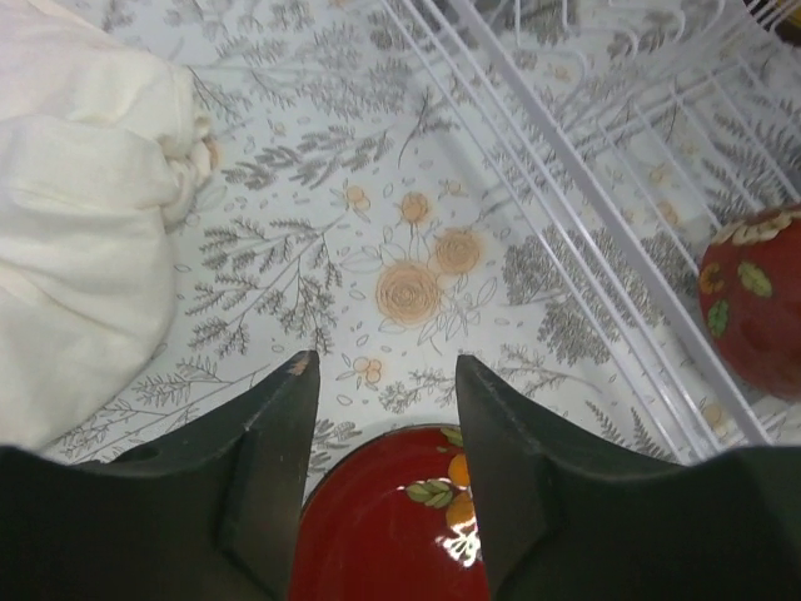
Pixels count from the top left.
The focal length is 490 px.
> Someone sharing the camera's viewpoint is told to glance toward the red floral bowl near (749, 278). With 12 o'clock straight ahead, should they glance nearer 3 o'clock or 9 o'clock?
3 o'clock
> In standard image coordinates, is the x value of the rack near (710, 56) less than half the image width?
no
